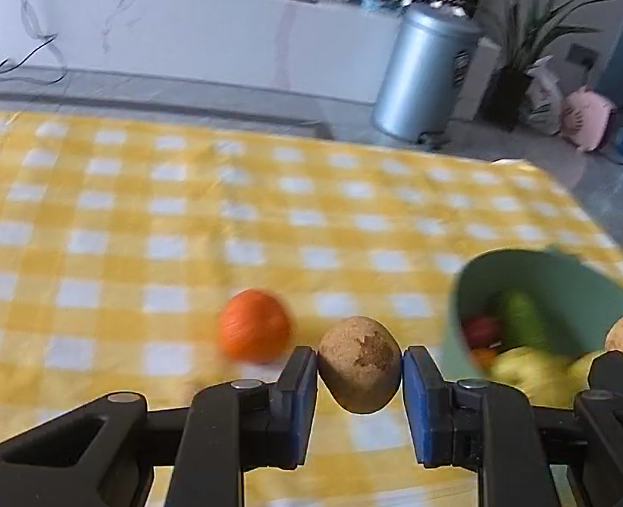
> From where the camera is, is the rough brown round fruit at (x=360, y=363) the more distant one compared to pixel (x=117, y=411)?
yes
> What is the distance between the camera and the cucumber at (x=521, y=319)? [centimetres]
Its depth is about 37.7cm.
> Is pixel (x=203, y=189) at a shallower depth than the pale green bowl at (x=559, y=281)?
no
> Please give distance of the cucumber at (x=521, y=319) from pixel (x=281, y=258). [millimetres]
Roughly 195mm.
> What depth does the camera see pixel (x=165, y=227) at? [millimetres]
454mm from the camera.
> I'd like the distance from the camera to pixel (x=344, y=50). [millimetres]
Roughly 1776mm.
